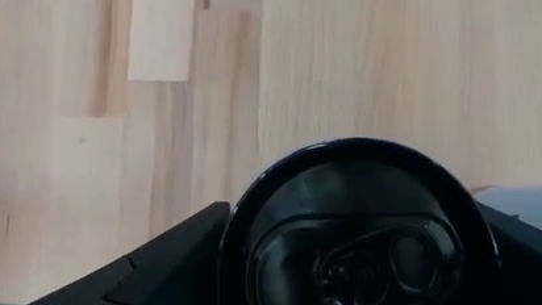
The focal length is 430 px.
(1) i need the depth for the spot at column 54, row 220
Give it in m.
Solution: 0.293
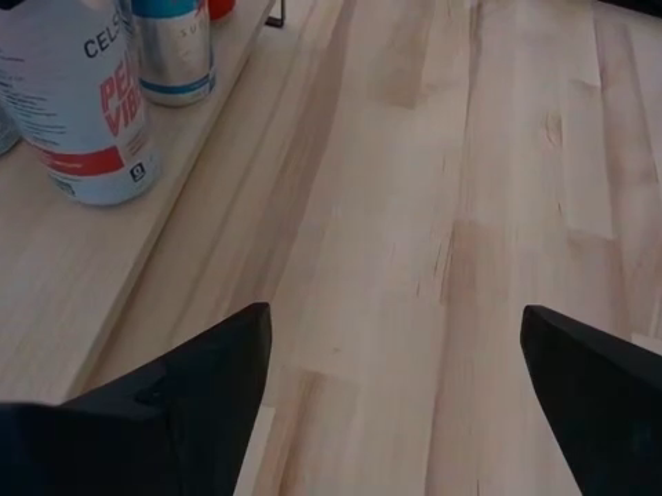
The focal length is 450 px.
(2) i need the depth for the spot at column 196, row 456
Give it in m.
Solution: 0.066
